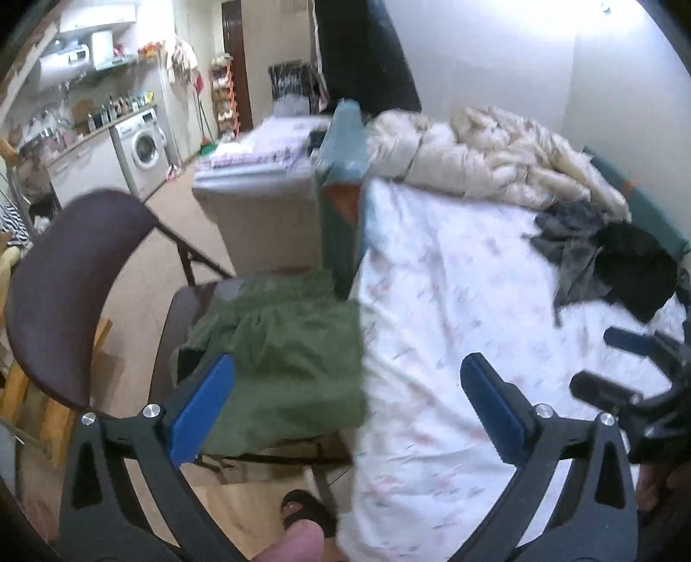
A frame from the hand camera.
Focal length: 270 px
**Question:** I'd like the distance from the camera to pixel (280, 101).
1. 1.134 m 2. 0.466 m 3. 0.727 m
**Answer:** 1

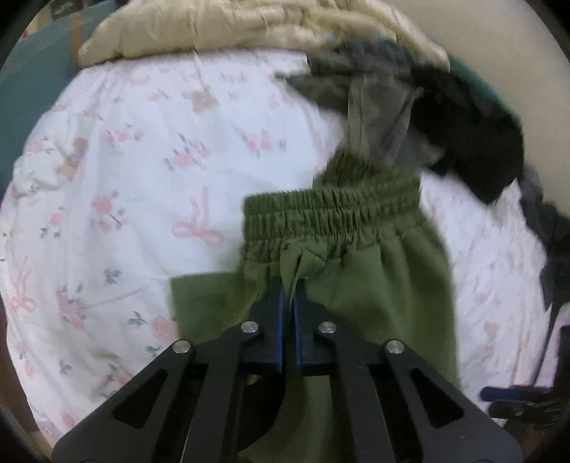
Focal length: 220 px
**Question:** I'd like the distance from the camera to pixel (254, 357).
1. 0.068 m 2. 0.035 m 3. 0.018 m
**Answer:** 1

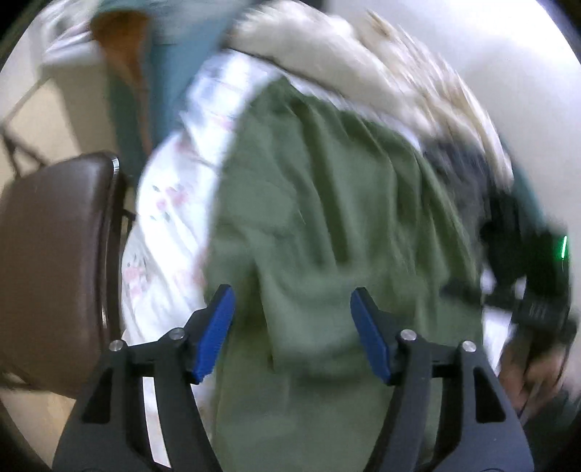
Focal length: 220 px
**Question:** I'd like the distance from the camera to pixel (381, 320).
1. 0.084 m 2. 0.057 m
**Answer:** 1

